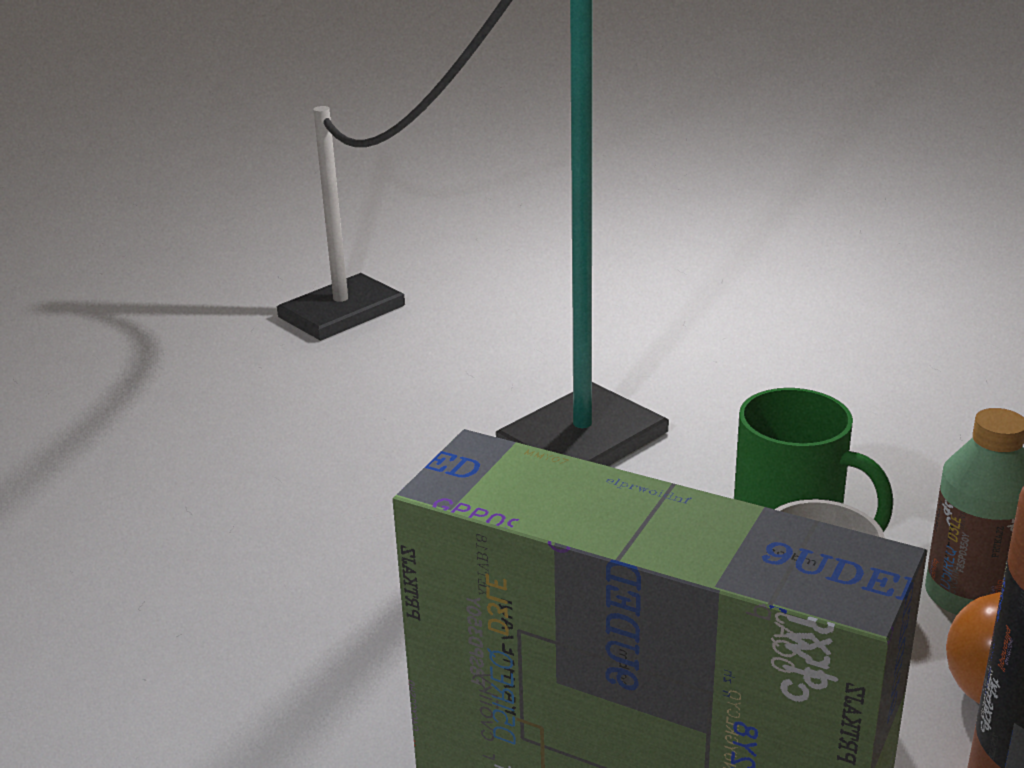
In the real scene, the mug at pixel (800, 464) and the bottle at pixel (977, 511) are separated by 11.0 centimeters, point to point.
The bottle at pixel (977, 511) sits 82.6 centimeters from the camera.
Checking the mug at pixel (800, 464) against point (908, 284), the farther from the camera turns out to be point (908, 284).
Point (943, 587) is at a depth of 86.6 centimeters.
Judging by eye, point (599, 608) is 49.2 centimeters from the camera.
Between point (249, 564) and point (109, 162), the one that comes first in depth is point (249, 564).
Measured in 3D, the distance from point (908, 284) to point (943, 587) is 47.7 centimeters.
Depth comparison of point (537, 705) and point (618, 36): the farther is point (618, 36).
